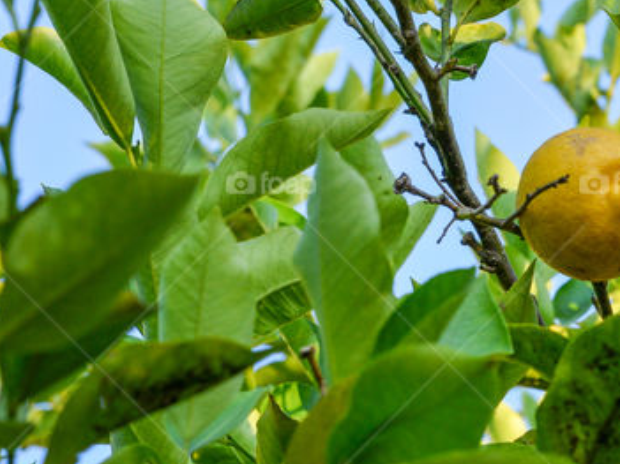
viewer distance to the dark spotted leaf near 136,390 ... 669 millimetres
